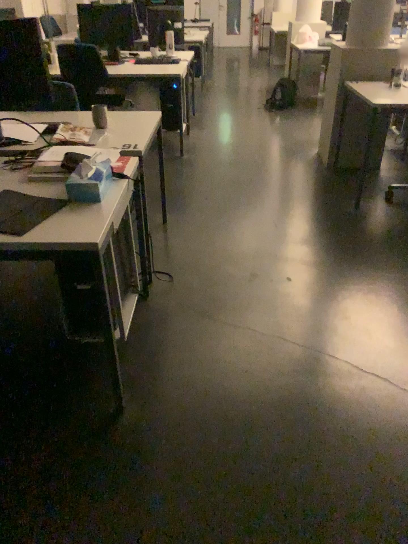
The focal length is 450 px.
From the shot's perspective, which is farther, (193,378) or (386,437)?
(193,378)

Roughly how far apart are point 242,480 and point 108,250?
34.8 inches

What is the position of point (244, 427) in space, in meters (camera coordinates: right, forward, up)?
(0.15, 1.64, -0.58)

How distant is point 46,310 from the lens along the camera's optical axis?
2.25m

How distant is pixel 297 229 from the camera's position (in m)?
3.00

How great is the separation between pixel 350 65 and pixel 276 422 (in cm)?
315

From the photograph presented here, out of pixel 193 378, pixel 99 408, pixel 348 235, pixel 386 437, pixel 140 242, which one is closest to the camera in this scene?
pixel 386 437

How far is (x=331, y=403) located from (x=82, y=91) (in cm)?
333

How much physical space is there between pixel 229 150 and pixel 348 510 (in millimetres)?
3545

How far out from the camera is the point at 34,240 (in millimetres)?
1343

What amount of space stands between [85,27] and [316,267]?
3395 mm

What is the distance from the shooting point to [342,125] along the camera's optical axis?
12.7 ft

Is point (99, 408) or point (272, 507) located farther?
point (99, 408)

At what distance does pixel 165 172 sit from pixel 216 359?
7.69 feet

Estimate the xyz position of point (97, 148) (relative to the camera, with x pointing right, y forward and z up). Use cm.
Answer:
(-48, 207, 54)

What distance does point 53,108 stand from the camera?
270cm

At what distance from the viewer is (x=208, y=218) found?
10.4 feet

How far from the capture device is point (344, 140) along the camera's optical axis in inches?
153

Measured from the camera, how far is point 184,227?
10.0 ft

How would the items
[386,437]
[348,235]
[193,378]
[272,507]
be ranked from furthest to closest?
1. [348,235]
2. [193,378]
3. [386,437]
4. [272,507]

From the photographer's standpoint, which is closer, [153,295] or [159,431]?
[159,431]

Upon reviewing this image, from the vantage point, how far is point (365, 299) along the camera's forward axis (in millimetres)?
2309

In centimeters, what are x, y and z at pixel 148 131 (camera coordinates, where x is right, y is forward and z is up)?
(-29, 239, 71)
